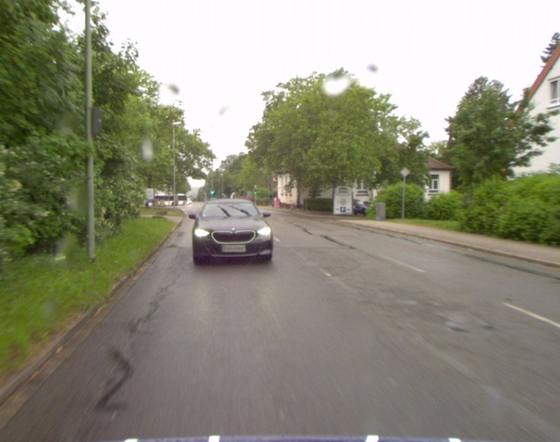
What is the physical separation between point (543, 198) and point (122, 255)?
43.7ft

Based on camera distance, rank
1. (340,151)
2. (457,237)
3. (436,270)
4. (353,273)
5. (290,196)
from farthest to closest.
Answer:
(290,196) → (340,151) → (457,237) → (436,270) → (353,273)

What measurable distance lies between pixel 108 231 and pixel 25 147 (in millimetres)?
4465

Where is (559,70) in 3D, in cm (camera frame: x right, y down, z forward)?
(1410, -785, 2635)

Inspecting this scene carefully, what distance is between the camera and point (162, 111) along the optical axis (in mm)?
45761

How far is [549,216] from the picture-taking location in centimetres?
1509

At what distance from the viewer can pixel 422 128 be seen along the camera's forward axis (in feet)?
135

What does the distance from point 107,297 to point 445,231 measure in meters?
17.6

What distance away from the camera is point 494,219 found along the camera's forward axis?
714 inches

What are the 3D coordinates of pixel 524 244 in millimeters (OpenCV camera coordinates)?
(7603, 721, 16364)

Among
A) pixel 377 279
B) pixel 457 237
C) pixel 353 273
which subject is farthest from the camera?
pixel 457 237

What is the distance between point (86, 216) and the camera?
31.0 ft

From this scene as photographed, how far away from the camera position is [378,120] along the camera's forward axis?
41042 mm

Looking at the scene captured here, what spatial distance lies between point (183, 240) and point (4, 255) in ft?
35.9

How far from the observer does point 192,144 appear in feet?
184

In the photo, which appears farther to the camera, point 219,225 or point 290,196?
point 290,196

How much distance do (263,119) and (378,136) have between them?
608 inches

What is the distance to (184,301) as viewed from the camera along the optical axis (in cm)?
751

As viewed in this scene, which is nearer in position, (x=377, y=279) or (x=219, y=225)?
(x=377, y=279)

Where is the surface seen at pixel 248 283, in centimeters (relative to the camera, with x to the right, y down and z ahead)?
(-70, 119, 901)

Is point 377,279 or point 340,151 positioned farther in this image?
point 340,151

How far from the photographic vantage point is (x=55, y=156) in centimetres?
773

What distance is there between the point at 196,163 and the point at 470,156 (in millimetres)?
41933
